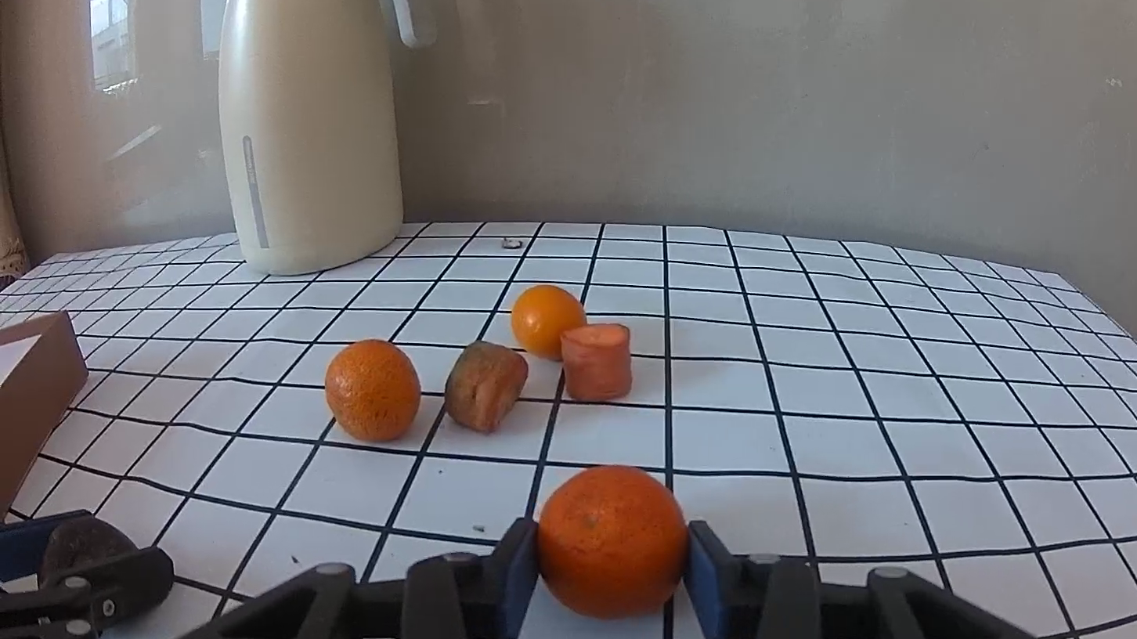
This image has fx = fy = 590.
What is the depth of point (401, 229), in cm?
44.6
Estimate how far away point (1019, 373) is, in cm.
28.2
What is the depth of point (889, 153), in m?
0.414
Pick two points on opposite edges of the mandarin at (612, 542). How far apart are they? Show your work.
True span ~ 3.8 cm
Opposite edges: (608, 465), (616, 618)
Span in the image = sqrt((616 - 608)**2 + (618 - 465)**2) = 153 px
